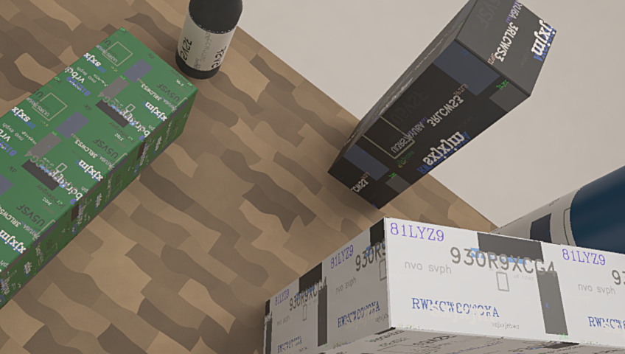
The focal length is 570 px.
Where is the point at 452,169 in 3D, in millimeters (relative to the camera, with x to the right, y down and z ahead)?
(414, -23, 1683)

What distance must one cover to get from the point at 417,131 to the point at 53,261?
0.942ft

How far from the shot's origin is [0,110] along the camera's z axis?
44.4 centimetres

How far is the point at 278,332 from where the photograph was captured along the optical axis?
415mm

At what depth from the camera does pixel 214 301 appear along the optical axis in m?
0.446

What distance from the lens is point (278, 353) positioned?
16.05 inches

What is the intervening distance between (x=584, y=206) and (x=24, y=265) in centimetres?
37.9

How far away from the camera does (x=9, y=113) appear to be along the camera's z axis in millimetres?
371

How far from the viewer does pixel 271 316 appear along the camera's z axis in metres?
0.439

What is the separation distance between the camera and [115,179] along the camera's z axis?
0.409m

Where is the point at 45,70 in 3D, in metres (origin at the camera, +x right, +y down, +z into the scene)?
(-0.222, -0.089, 0.471)

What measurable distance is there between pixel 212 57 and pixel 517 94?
260 mm

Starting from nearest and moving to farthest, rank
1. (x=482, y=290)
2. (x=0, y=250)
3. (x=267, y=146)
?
(x=482, y=290)
(x=0, y=250)
(x=267, y=146)

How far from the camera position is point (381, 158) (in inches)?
18.84

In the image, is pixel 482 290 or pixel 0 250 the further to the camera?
pixel 0 250

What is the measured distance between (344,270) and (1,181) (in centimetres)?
22.0
